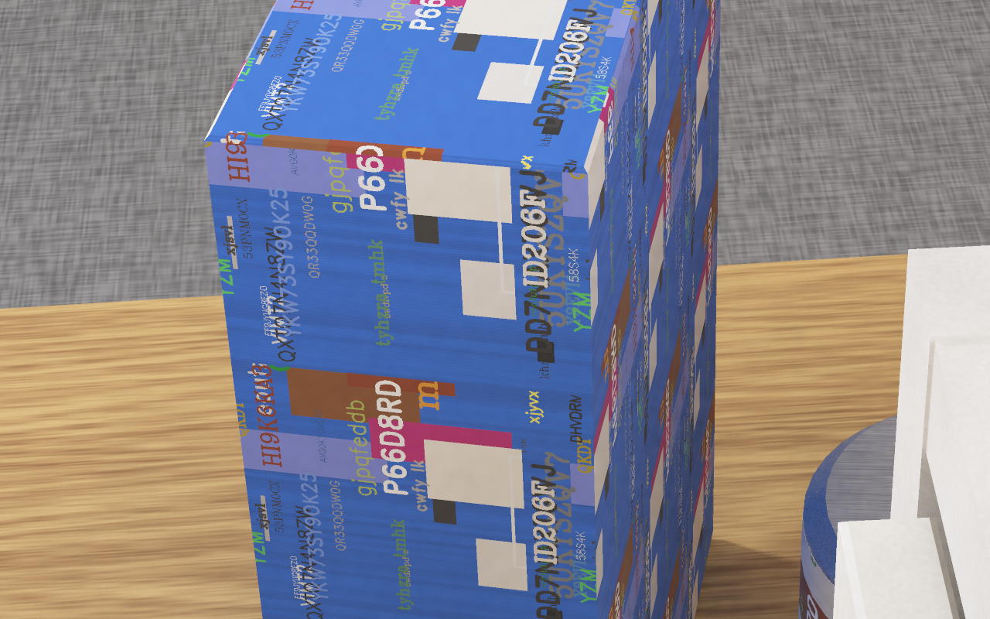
I need to know which of the point at <687, 283> and the point at <256, 363> is farther from the camera.
Answer:
the point at <687, 283>
Please verify whether the lens is less than 100 cm from the point at <752, 165>.
Answer:
nope
the depth at the point at <931, 225> in cm?
Answer:
around 204.3 cm
